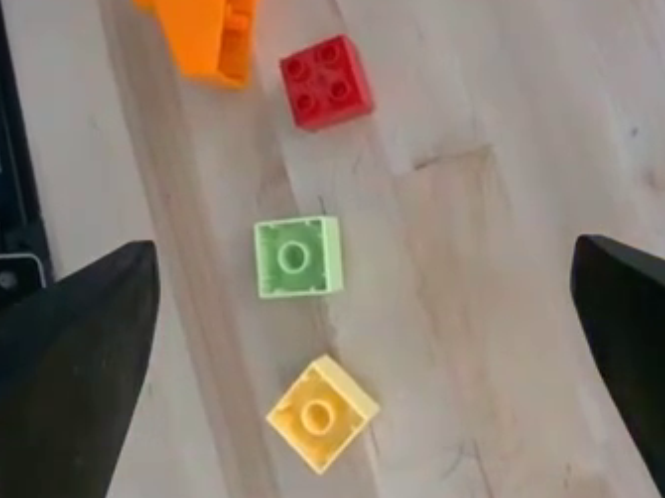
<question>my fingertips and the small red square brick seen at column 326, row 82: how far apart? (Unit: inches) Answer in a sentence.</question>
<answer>Measured at the fingertips, my distance to the small red square brick seen at column 326, row 82 is 6.9 in.</answer>
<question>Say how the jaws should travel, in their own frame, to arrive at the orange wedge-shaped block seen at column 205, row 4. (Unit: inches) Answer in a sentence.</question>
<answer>Move the gripper 2.4 in left, 0.8 in up and 7.7 in forward.</answer>
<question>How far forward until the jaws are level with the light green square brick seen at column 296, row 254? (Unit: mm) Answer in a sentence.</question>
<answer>The approach-axis offset between the TCP and the light green square brick seen at column 296, row 254 is 146 mm.</answer>
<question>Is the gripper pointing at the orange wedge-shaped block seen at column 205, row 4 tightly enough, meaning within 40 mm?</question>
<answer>No.</answer>
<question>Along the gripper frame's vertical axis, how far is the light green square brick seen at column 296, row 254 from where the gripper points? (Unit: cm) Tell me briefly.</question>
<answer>The gripper should go 7.5 cm down.</answer>
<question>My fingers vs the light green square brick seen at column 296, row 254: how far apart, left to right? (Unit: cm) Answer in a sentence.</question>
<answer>With respect to the gripper tips, the lateral displacement of the light green square brick seen at column 296, row 254 is 2.1 cm left.</answer>
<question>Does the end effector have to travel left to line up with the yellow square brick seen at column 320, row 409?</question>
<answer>Yes.</answer>
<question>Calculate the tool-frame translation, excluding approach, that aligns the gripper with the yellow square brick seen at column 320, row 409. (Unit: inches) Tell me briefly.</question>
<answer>Move the gripper 0.4 in left and 5.1 in down.</answer>
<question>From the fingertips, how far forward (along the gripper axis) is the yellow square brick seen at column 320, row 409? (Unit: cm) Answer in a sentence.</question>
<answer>Along the gripper's pointing direction, the yellow square brick seen at column 320, row 409 lies ahead of the fingertips by 11.5 cm.</answer>
